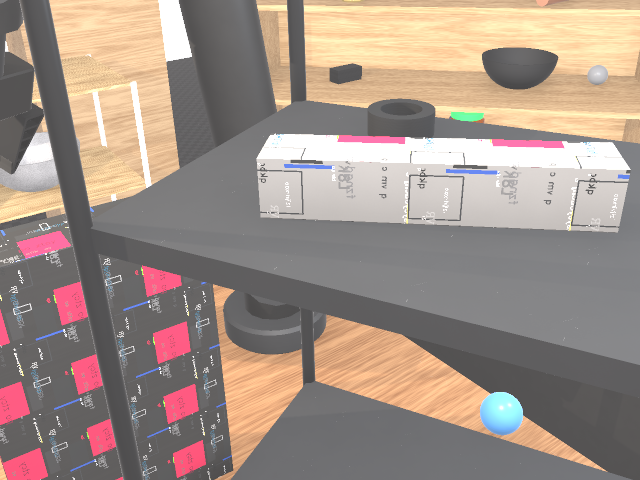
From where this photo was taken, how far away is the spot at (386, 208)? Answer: Somewhere near 396 mm.
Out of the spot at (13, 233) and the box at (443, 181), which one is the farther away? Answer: I think the spot at (13, 233).
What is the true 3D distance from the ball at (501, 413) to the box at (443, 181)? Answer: Straight line: 383 mm.
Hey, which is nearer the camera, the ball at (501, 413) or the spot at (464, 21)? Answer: The ball at (501, 413), I think.
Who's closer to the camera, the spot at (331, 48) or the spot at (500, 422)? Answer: The spot at (500, 422), by the look of it.
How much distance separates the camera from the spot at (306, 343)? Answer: I'd say 737 mm.
